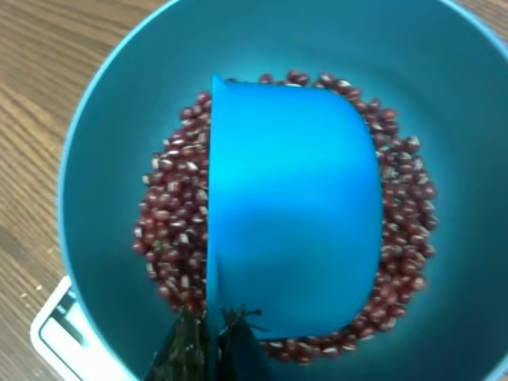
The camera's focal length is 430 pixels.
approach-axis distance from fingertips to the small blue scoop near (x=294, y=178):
2.5 cm
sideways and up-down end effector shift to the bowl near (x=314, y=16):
right by 3.8 cm / up by 6.0 cm
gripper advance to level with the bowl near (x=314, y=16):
11.9 cm
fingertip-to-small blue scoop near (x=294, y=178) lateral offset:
right by 1.8 cm
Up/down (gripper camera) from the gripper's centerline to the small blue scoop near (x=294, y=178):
up
